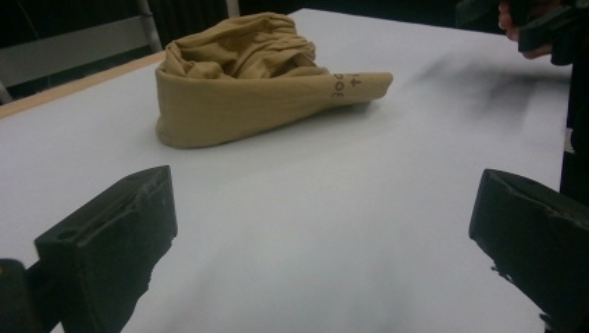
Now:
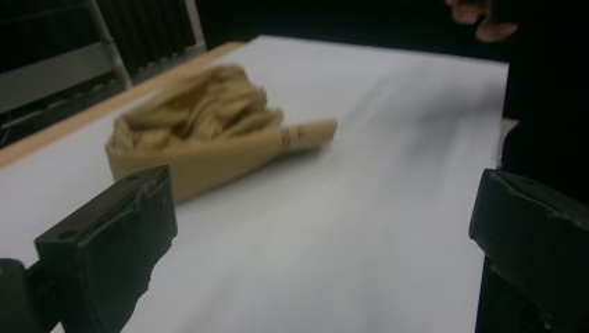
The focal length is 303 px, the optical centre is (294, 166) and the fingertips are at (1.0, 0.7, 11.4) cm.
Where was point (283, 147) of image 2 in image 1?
[335, 93]
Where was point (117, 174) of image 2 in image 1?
[163, 104]
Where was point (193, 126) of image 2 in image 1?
[242, 68]
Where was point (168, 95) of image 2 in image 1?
[221, 31]
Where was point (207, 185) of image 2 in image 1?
[252, 126]
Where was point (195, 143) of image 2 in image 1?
[245, 79]
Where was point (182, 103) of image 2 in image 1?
[233, 43]
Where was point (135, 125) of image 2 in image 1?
[187, 53]
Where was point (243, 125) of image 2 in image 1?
[291, 74]
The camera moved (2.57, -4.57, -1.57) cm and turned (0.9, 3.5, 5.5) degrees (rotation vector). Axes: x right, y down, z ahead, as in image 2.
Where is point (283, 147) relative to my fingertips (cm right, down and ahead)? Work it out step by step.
Match in image 1: (335, 93)
Lens distortion: small
Without the rotation = (335, 93) rotated by (-0.9, -3.5, -5.5) degrees = (309, 96)
Shift in y = 96 - 147 = -51 px
Pixels from centre = 96 - 166 = -70 px
Depth = (focal length * move down - pixels from centre * move ahead) / shift = (303 * (-4.57) - (-70) * (-1.57)) / (-51) = (-1384.71 - 109.9) / (-51) = -1494.61 / (-51) = 29.3 cm
Right of the camera = (x - centre x) * depth / focal length = (283 - 294) * 29.3 / 303 = -1.1 cm
Down from the camera = (y - centre y) * depth / focal length = (147 - 166) * 29.3 / 303 = -1.8 cm
Offset = (right, down, depth) - fingertips = (-1.1, -1.8, 29.3) - (1.0, 0.7, 11.4) = (-2.1, -2.5, 17.9) cm
Between the fingers? no
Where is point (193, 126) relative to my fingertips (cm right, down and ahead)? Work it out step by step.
Match in image 1: (242, 68)
Lens distortion: small
Without the rotation = (242, 68) rotated by (-0.9, -3.5, -5.5) degrees = (214, 78)
Shift in y = 78 - 126 = -48 px
Pixels from centre = 78 - 166 = -88 px
Depth = (focal length * move down - pixels from centre * move ahead) / shift = (303 * (-4.57) - (-88) * (-1.57)) / (-48) = (-1384.71 - 138.16) / (-48) = -1522.87 / (-48) = 31.7 cm
Right of the camera = (x - centre x) * depth / focal length = (193 - 294) * 31.7 / 303 = -10.6 cm
Down from the camera = (y - centre y) * depth / focal length = (126 - 166) * 31.7 / 303 = -4.2 cm
Offset = (right, down, depth) - fingertips = (-10.6, -4.2, 31.7) - (1.0, 0.7, 11.4) = (-11.6, -4.9, 20.3) cm
Between the fingers? no
